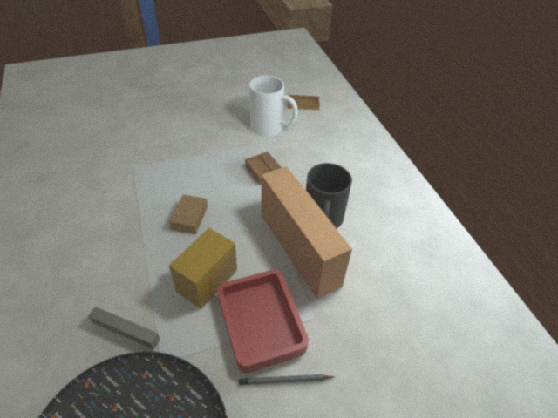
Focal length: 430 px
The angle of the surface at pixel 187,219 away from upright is 90 degrees.
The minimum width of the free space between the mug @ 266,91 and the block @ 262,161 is 0.078 m.
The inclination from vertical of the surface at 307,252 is 0 degrees.
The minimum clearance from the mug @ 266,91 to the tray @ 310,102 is 0.053 m.
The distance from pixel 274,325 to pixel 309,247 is 0.131 m.
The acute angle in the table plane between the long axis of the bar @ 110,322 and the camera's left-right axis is 22 degrees.
